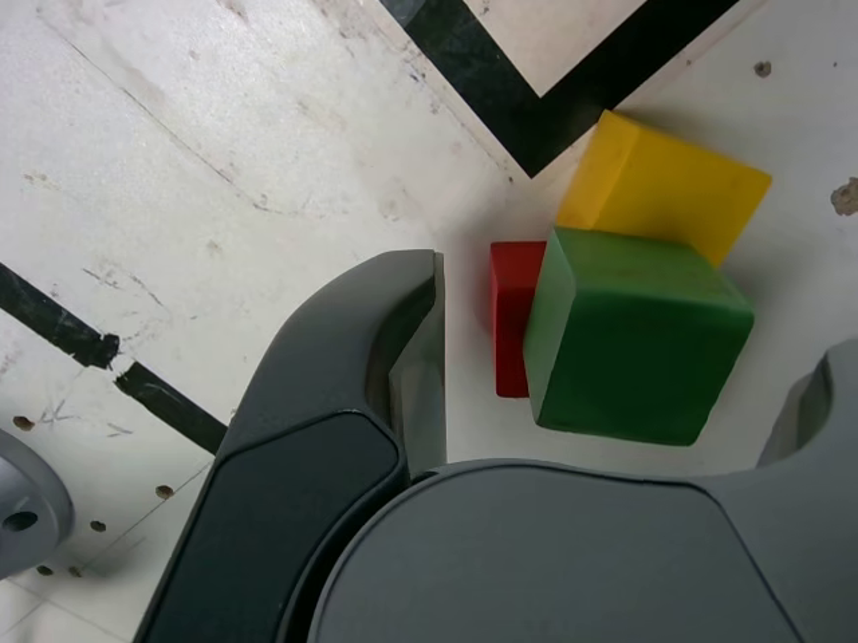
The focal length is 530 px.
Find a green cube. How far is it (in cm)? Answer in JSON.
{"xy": [637, 342], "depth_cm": 11.9}
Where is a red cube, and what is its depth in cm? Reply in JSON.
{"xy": [511, 315], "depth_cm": 16.3}
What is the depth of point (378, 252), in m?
0.195
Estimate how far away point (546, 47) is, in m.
0.160
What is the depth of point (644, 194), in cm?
14.5
